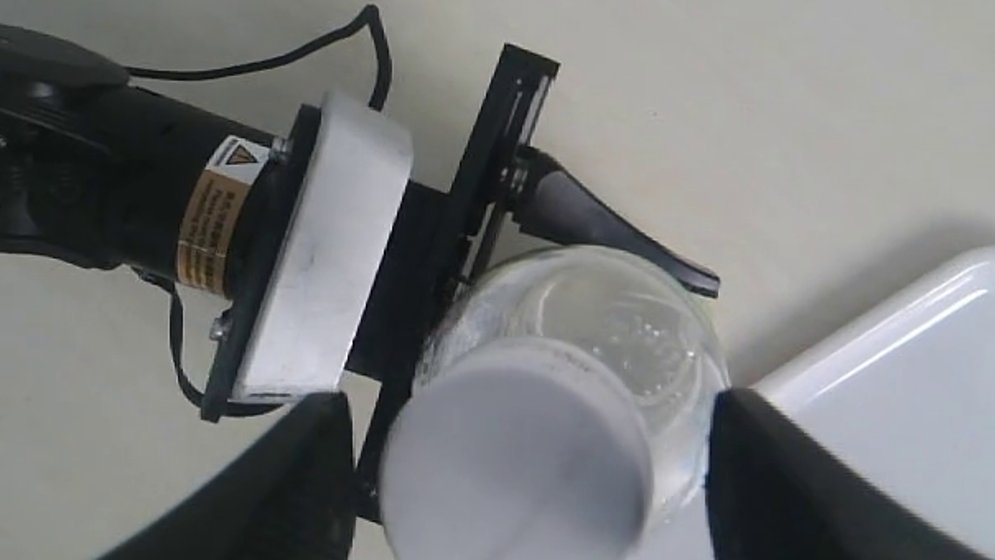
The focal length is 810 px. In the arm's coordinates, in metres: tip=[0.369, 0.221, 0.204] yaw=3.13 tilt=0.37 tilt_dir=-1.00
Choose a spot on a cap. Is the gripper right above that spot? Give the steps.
Cap: at (514, 485)
Spot straight below the gripper: (534, 453)
Gap right in the image ≈ -0.001 m
Gap up in the image ≈ -0.001 m
Image right, in the arm's axes = (cos(yaw), sin(yaw)) = (cos(3.13), sin(3.13)) = (-1.000, 0.012)
Image up, in the arm's axes = (-sin(yaw), cos(yaw)) = (-0.012, -1.000)
Move = gap right × image right + gap up × image up = -0.001 × (-1.000, 0.012) + (-0.001) × (-0.012, -1.000) = (0.001, 0.001) m
Target = tip + move = (0.369, 0.221) + (0.001, 0.001) = (0.370, 0.222) m
Length of the move = √(0.001² + 0.001²) = 0.001 m
Lined up (within 0.02 m)? 0.001 < 0.02, so yes
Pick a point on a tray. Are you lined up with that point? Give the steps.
Tray: at (939, 358)
Spot straight below the gripper: (534, 453)
Gap right in the image ≈ 0.119 m
Gap up in the image ≈ -0.024 m (measured parallel to the ground, though from here the point appears above the landing spot)
Image right, in the arm's axes = (cos(yaw), sin(yaw)) = (cos(3.13), sin(3.13)) = (-1.000, 0.012)
Image up, in the arm's axes = (-sin(yaw), cos(yaw)) = (-0.012, -1.000)
Move = gap right × image right + gap up × image up = 0.119 × (-1.000, 0.012) + (-0.024) × (-0.012, -1.000) = (-0.119, 0.025) m
Target = tip + move = (0.369, 0.221) + (-0.119, 0.025) = (0.250, 0.246) m
Length of the move = √((-0.119)² + 0.025²) = 0.122 m
Lined up (within 0.02 m)? 0.122 ≥ 0.02, so no
